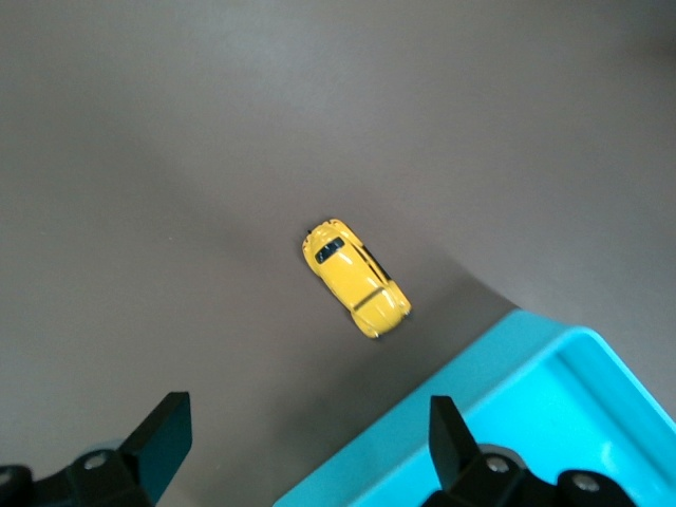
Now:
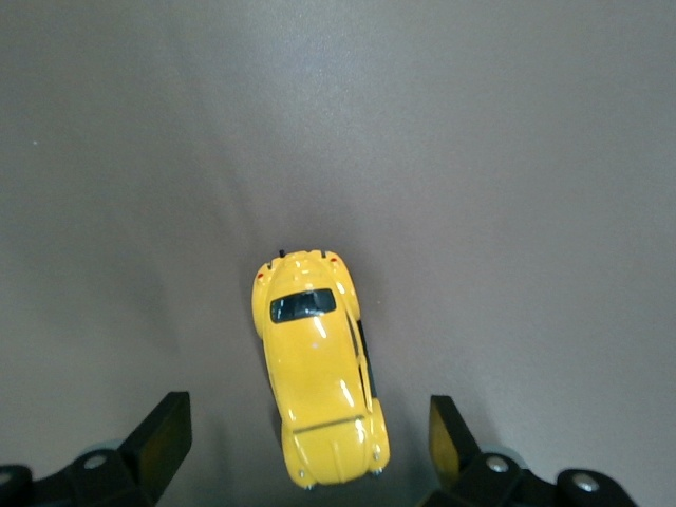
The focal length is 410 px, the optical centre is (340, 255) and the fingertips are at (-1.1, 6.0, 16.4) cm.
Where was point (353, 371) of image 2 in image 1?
[367, 268]
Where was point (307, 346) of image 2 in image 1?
[341, 267]
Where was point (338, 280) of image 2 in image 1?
[341, 230]
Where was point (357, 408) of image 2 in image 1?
[378, 285]
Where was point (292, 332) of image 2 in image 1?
[331, 264]
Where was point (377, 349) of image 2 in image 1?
[379, 254]
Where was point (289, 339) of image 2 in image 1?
[331, 268]
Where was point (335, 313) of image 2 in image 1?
[345, 246]
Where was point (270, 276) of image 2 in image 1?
[309, 244]
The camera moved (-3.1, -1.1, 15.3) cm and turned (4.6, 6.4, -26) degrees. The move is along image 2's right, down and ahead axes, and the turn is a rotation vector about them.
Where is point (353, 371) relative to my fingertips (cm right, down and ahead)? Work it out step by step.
In image 1: (367, 268)
Lens distortion: small
Corrected for the turn = (367, 268) rotated by (-4.6, -6.4, 26) degrees = (307, 300)
Disparity in y = 300 - 371 = -71 px
Pixels from centre = 300 - 255 = 45 px
Depth = (focal length · move down - pixels from centre · move ahead) / disparity = (410 · (-1.1) - 45 · 15.3) / (-71) = (-451 - 688.5) / (-71) = -1139.5 / (-71) = 16.0 cm
Right of the camera = (x - centre x) · depth / focal length = (353 - 340) · 16.0 / 410 = 0.5 cm
Down from the camera = (y - centre y) · depth / focal length = (371 - 255) · 16.0 / 410 = 4.5 cm
Offset = (right, down, depth) - fingertips = (0.5, 4.5, 16.0) - (-1.1, 6.0, 16.4) = (1.6, -1.5, -0.4) cm
Is that point where the fingertips would close? maybe
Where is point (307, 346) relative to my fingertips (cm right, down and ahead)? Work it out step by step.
In image 1: (341, 267)
Lens distortion: small
Corrected for the turn = (341, 267) rotated by (-4.6, -6.4, 26) degrees = (284, 288)
Disparity in y = 288 - 346 = -58 px
Pixels from centre = 288 - 255 = 33 px
Depth = (focal length · move down - pixels from centre · move ahead) / disparity = (410 · (-1.1) - 33 · 15.3) / (-58) = (-451 - 504.9) / (-58) = -955.9 / (-58) = 16.5 cm
Right of the camera = (x - centre x) · depth / focal length = (307 - 340) · 16.5 / 410 = -1.3 cm
Down from the camera = (y - centre y) · depth / focal length = (346 - 255) · 16.5 / 410 = 3.7 cm
Offset = (right, down, depth) - fingertips = (-1.3, 3.7, 16.5) - (-1.1, 6.0, 16.4) = (-0.2, -2.3, 0.1) cm
Is that point where the fingertips would close? no
